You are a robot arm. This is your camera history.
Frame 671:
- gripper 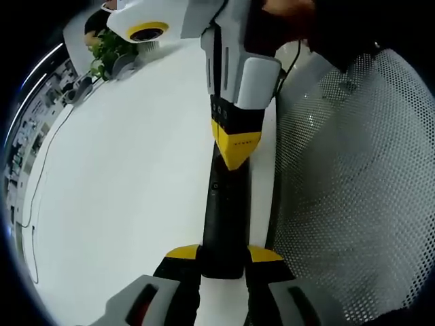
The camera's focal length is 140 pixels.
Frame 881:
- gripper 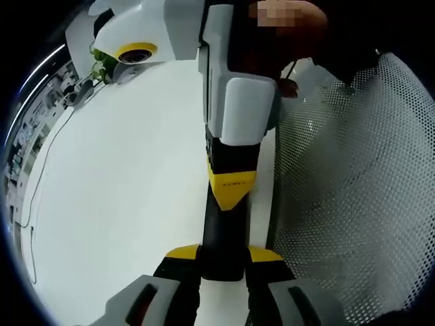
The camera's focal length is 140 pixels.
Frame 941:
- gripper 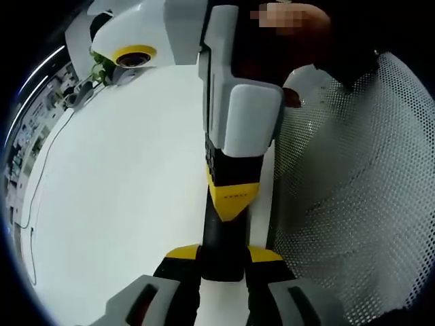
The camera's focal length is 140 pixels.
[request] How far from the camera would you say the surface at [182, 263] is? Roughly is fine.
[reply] 3 inches
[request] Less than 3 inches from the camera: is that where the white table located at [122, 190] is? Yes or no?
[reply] no
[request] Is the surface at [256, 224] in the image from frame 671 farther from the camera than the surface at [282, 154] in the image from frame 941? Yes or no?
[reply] no
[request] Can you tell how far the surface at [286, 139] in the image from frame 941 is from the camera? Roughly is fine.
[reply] 7 inches
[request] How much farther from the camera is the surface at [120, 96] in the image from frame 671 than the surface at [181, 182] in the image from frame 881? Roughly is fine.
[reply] 4 inches
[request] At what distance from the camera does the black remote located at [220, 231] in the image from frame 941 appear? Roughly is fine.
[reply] 5 inches
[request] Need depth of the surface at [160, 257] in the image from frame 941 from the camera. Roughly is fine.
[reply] 5 inches
